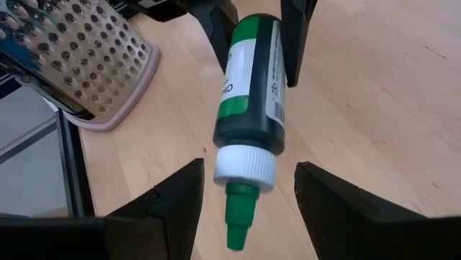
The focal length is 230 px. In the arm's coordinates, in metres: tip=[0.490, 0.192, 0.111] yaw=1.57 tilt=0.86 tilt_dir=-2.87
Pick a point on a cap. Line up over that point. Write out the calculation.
Cap: at (245, 165)
Where the gripper would land: (252, 168)
Gap right in the picture ≈ 0.001 m
Gap up in the picture ≈ -0.004 m
Picture right, in the arm's axes = (cos(yaw), sin(yaw)) = (cos(1.57), sin(1.57)) = (0.001, 1.000)
Picture up, in the arm's axes = (-sin(yaw), cos(yaw)) = (-1.000, 0.001)
Move = gap right × picture right + gap up × picture up = 0.001 × (0.001, 1.000) + (-0.004) × (-1.000, 0.001) = (0.004, 0.001) m
Goal = tip + move = (0.490, 0.192) + (0.004, 0.001) = (0.494, 0.193) m
Length of the move = √(0.004² + 0.001²) = 0.004 m
Lined up before moving (within 0.02 m)? 0.004 < 0.02, so yes
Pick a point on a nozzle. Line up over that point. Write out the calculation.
Nozzle: at (239, 211)
Where the gripper would land: (252, 168)
Gap right in the picture ≈ -0.004 m
Gap up in the picture ≈ -0.020 m
Picture right, in the arm's axes = (cos(yaw), sin(yaw)) = (cos(1.57), sin(1.57)) = (0.001, 1.000)
Picture up, in the arm's axes = (-sin(yaw), cos(yaw)) = (-1.000, 0.001)
Move = gap right × picture right + gap up × picture up = -0.004 × (0.001, 1.000) + (-0.020) × (-1.000, 0.001) = (0.020, -0.004) m
Goal = tip + move = (0.490, 0.192) + (0.020, -0.004) = (0.510, 0.188) m
Length of the move = √(0.020² + (-0.004)²) = 0.02040 m
Lined up before moving (within 0.02 m)? 0.02040 ≥ 0.02, so no
